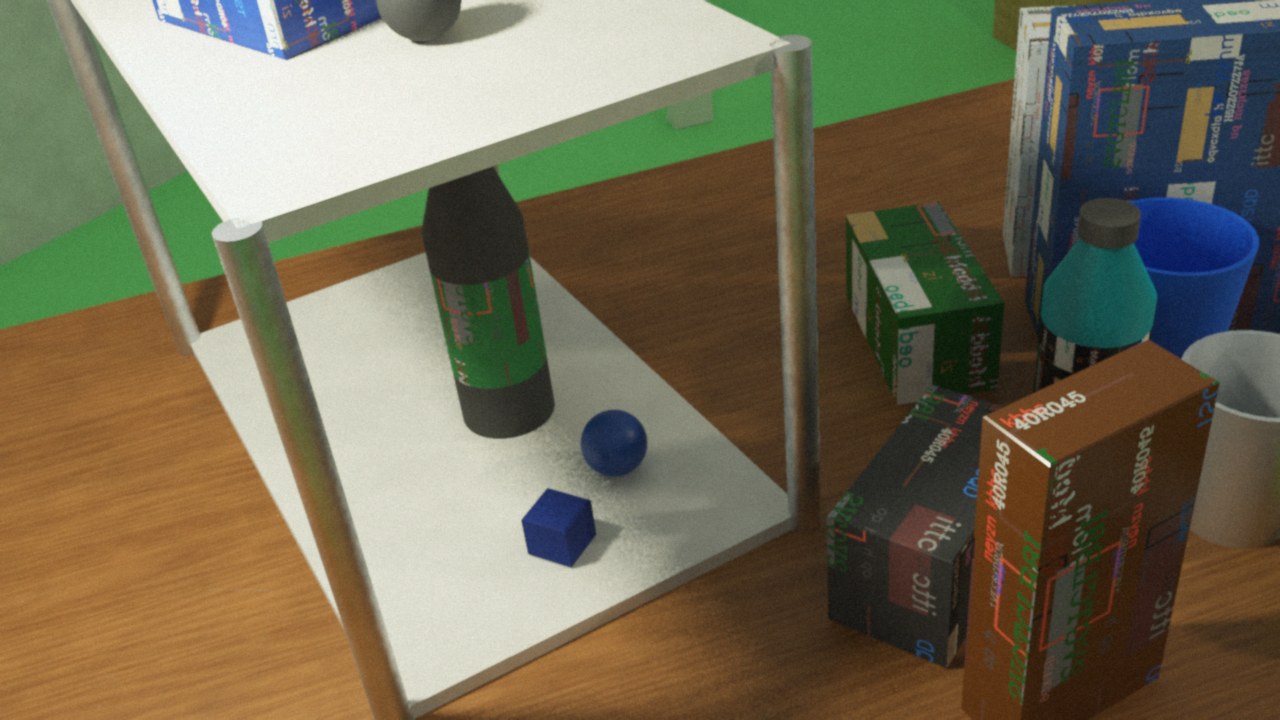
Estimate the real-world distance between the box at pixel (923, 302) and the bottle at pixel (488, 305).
10.4 inches.
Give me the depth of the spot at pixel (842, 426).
31.7 inches.
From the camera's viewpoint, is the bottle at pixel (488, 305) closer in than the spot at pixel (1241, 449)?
No.
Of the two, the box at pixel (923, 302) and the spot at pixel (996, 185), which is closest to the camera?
The box at pixel (923, 302).
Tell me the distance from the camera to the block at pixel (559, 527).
27.5 inches.
